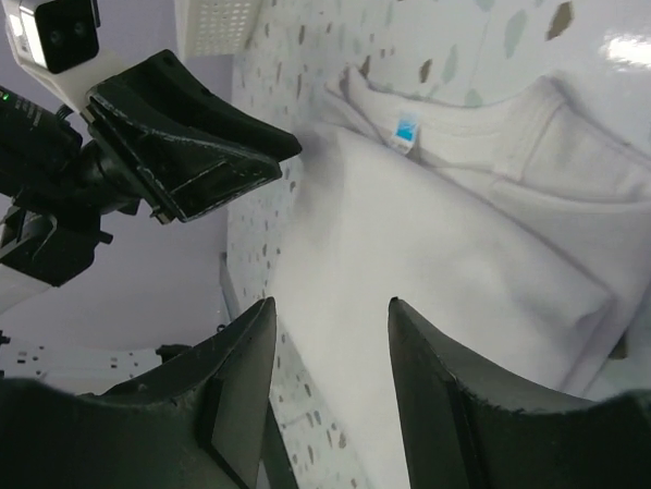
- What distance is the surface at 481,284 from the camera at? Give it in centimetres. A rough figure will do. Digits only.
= 19
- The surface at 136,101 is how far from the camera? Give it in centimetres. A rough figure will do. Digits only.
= 27
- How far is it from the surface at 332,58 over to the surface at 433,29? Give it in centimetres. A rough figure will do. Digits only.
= 13
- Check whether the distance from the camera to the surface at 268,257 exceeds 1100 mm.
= No
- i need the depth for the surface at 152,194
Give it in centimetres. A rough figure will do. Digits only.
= 29
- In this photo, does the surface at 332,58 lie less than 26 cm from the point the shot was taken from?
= No
